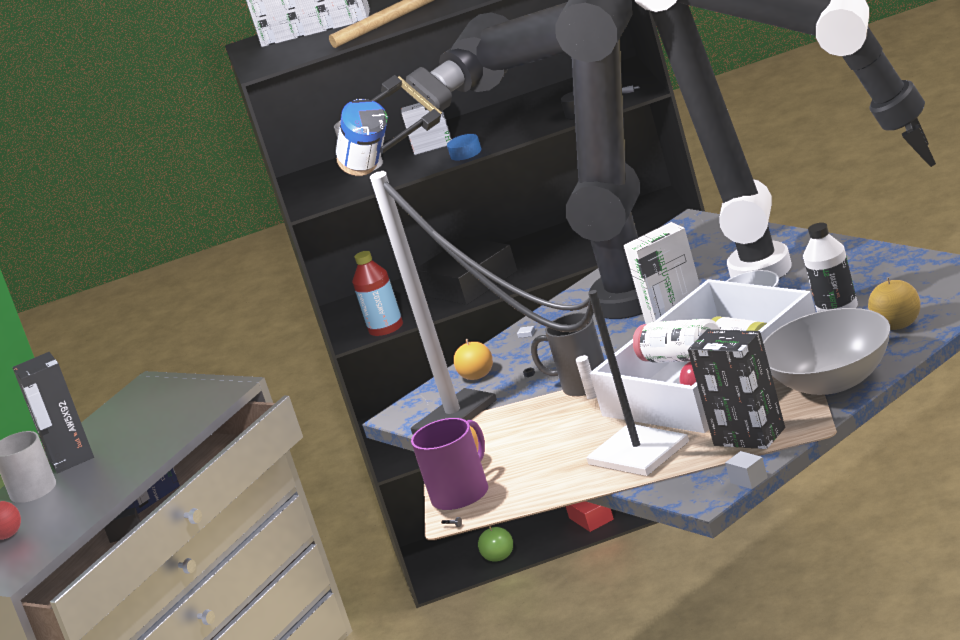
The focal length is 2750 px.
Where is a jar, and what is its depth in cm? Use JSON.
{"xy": [361, 136], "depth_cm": 442.3}
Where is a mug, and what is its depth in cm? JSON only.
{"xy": [451, 462], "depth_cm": 399.2}
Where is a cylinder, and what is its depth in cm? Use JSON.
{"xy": [586, 376], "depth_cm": 420.3}
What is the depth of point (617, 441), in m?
4.041
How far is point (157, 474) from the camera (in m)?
4.881
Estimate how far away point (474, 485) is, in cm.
402.0
